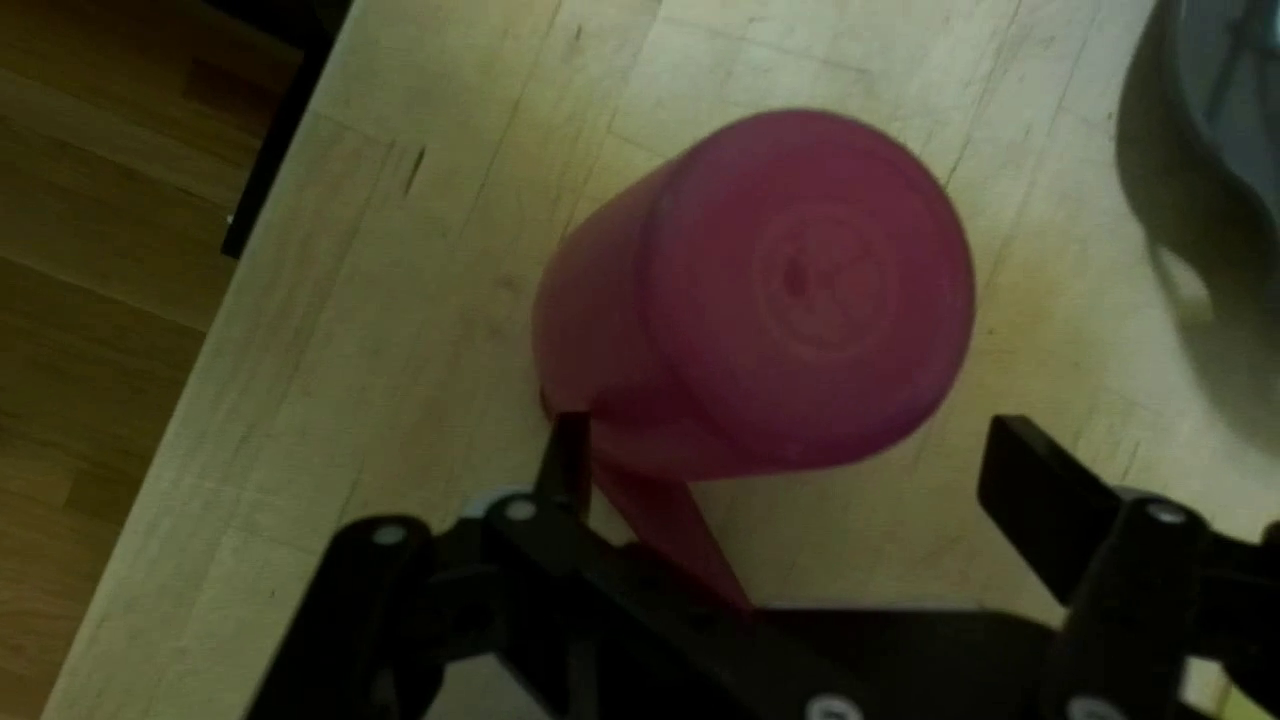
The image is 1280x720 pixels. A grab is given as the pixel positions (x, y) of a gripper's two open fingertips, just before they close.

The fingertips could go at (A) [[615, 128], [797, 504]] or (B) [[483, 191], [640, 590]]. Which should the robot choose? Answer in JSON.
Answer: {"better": "A", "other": "slips"}

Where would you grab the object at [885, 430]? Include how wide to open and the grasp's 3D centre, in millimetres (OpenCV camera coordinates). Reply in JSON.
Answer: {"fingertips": [[671, 100], [775, 505]], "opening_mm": 82, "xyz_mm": [15, -11, 143]}

